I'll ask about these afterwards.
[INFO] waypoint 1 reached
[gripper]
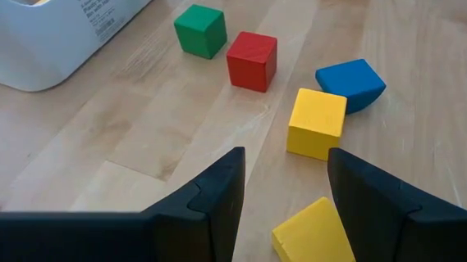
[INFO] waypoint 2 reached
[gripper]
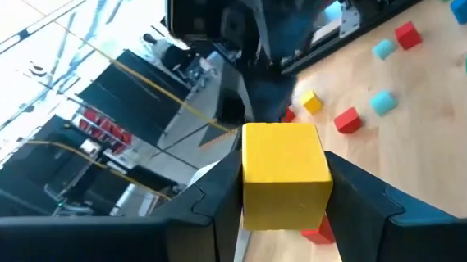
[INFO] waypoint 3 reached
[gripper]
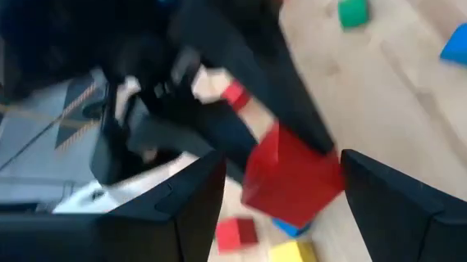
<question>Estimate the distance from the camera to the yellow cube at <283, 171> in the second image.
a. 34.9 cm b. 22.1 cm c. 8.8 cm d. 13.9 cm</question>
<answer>c</answer>
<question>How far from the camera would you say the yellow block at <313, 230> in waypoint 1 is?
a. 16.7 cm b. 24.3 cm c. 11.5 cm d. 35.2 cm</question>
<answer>c</answer>
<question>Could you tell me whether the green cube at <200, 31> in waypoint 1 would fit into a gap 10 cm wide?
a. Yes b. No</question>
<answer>a</answer>
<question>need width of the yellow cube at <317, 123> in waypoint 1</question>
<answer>3.0 cm</answer>
